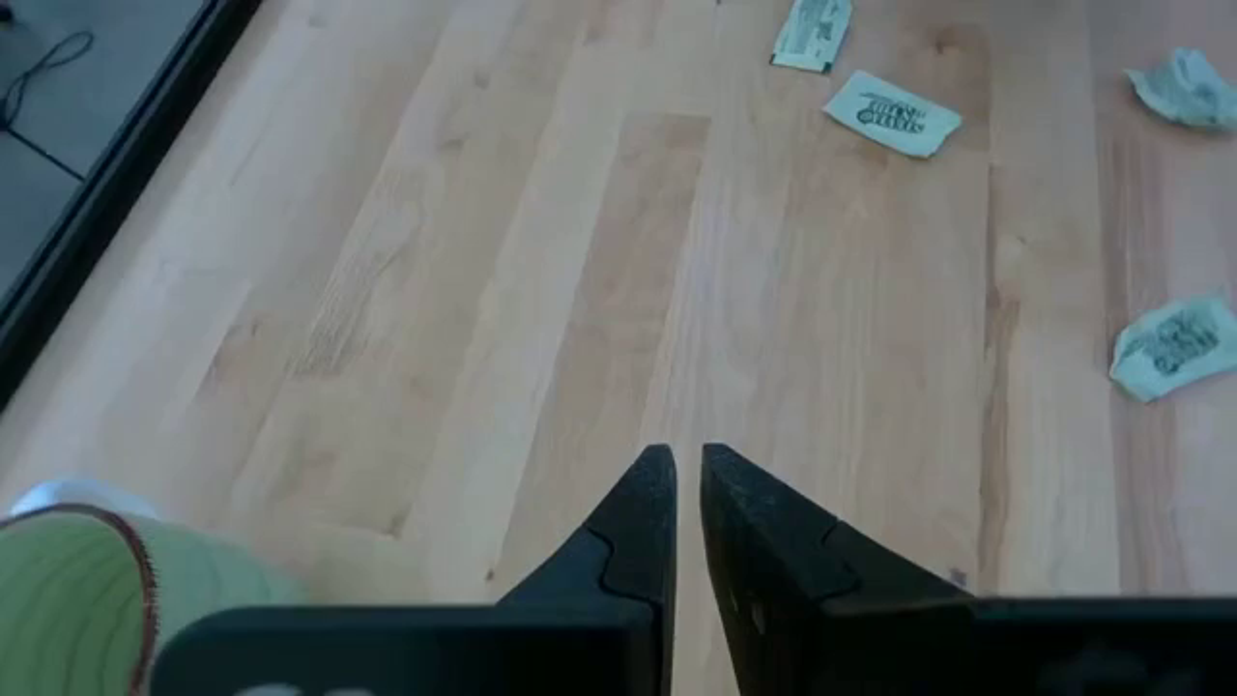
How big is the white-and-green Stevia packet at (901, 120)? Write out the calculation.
Actual size ~ 5.9 cm
Edge pixels: (839, 92), (943, 139)
Apparent size = sqrt((943 - 839)**2 + (139 - 92)**2) = 114 px
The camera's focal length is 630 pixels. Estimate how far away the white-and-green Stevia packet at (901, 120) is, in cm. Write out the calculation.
Distance = focal length * actual size / apparent size = 630 * 5.9 / 114 = 32.6 cm
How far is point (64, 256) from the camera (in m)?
0.36
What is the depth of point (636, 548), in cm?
6.8
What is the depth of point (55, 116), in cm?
187.2
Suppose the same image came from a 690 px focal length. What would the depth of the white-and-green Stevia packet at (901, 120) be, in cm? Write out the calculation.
Distance = focal length * actual size / apparent size = 690 * 5.9 / 114 = 35.7 cm
